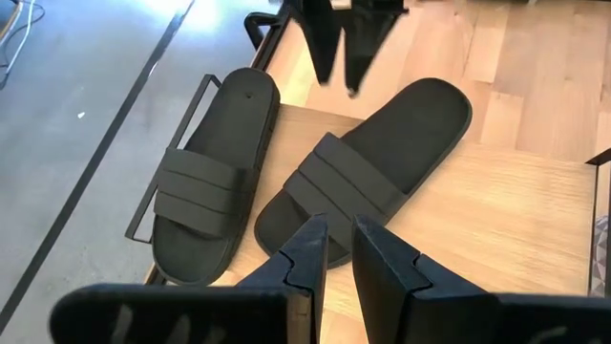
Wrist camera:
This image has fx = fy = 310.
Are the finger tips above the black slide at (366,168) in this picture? no
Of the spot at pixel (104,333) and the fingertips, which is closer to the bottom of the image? the spot at pixel (104,333)
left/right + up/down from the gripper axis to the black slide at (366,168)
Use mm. right by 40 mm and down by 32 mm
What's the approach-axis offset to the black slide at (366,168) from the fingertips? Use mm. around 160 mm
